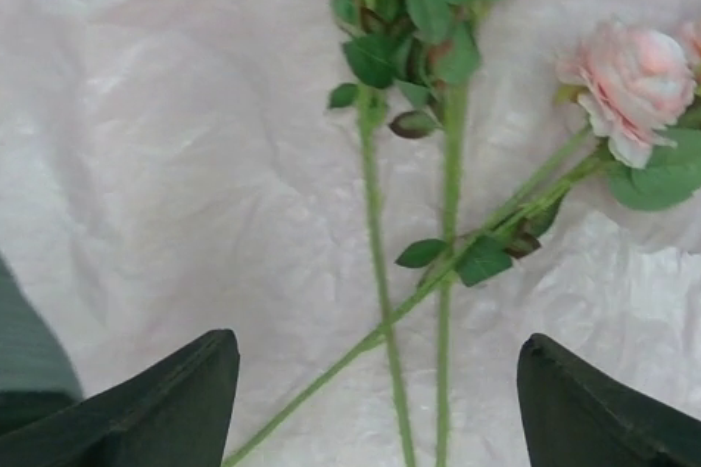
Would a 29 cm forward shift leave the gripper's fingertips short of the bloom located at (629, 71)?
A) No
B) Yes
A
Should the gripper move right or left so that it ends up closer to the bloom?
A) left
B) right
B
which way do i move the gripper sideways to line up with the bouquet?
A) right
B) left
A
